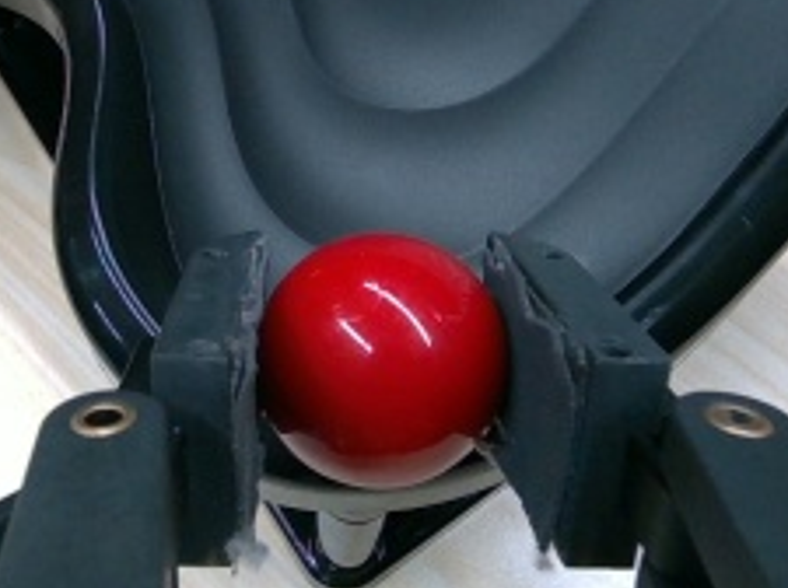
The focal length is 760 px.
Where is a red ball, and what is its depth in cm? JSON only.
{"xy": [383, 327], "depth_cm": 8.9}
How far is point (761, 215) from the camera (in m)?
0.129
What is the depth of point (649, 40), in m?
0.155
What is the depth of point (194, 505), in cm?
7.7
